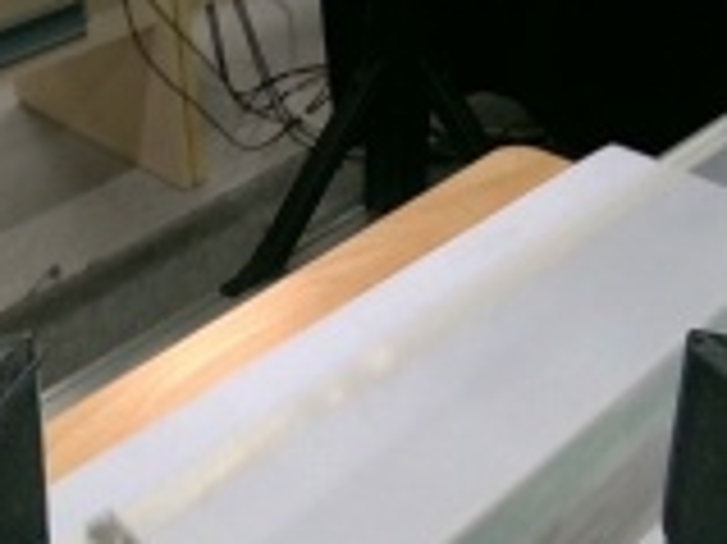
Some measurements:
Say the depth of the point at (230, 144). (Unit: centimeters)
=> approximately 192.3 centimeters
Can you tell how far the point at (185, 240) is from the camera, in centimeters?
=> approximately 166.6 centimeters
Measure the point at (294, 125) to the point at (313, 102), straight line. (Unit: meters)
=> approximately 0.095 meters
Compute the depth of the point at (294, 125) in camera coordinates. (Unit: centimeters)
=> approximately 196.4 centimeters
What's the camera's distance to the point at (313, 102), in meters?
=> approximately 2.035 meters
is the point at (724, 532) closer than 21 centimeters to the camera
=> yes
